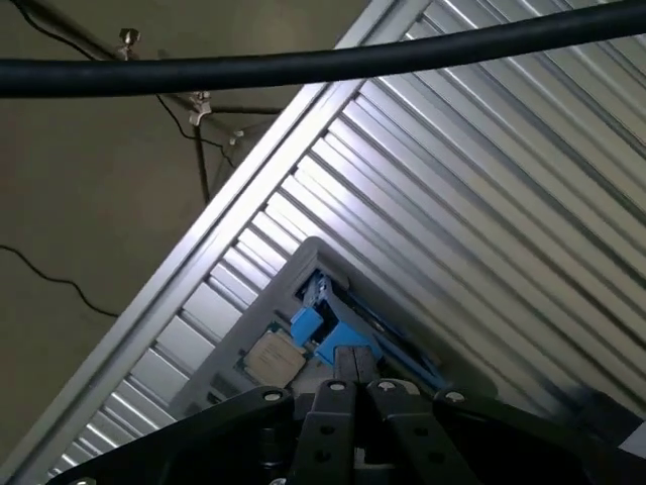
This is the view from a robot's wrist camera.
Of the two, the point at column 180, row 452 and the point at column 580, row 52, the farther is the point at column 580, row 52.
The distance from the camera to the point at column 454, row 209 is 0.337 m.
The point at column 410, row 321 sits 0.347 m from the camera.
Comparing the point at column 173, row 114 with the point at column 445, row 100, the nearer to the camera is the point at column 445, row 100.
